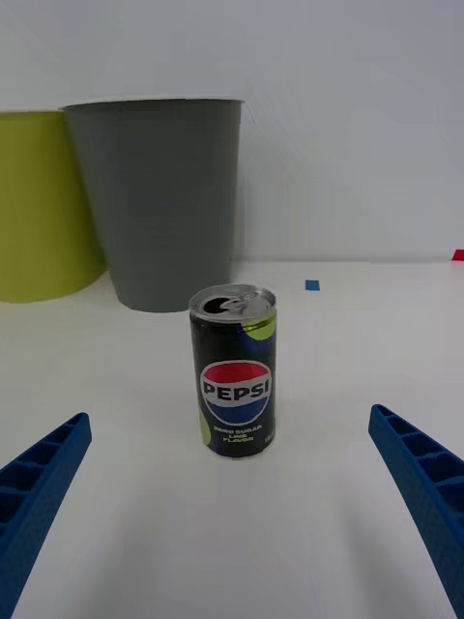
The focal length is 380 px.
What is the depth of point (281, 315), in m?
0.435
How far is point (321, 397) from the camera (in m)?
0.299
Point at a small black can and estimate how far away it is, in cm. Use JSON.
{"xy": [235, 384], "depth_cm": 22.0}
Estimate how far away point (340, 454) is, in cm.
24.6
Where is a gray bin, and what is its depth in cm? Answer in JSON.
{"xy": [159, 198], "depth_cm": 39.1}
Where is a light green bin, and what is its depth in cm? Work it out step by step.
Position in the image: (40, 204)
Opposite edges: (52, 112), (52, 298)
Size in the image = 298 - 112 = 186 px
True size: about 22.6 cm
Distance = focal length * true size / size in the image = 380 * 22.6 / 186 = 46.2 cm
